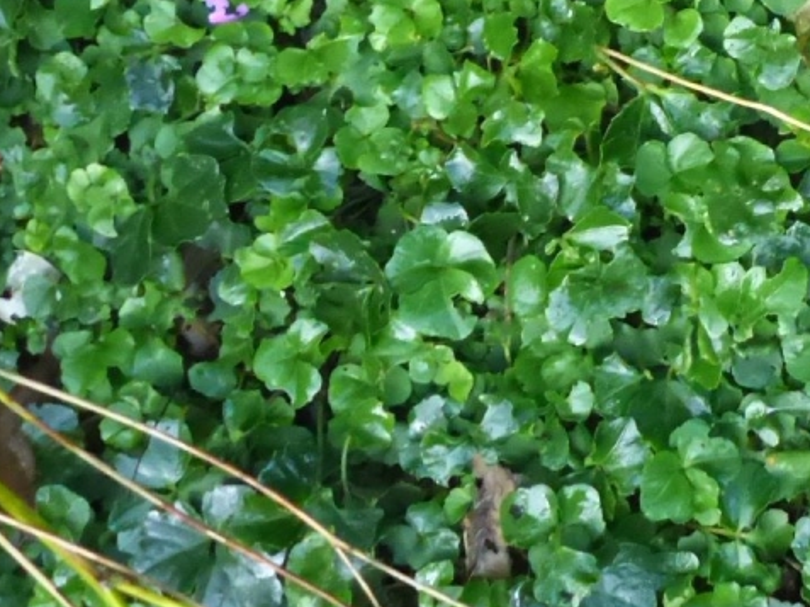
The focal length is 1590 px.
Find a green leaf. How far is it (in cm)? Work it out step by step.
Position in the image: (440, 281)
Edges: (435, 228), (445, 337)
Span in the image = sqrt((445 - 435)^2 + (337 - 228)^2) = 109 px
Actual span: about 3.9 cm
Depth = focal length * actual span / span in the image = 1590 * 3.9 / 109 = 56.9 cm
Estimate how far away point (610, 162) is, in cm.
57.8
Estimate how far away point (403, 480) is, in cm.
58.8
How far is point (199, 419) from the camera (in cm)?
58.9
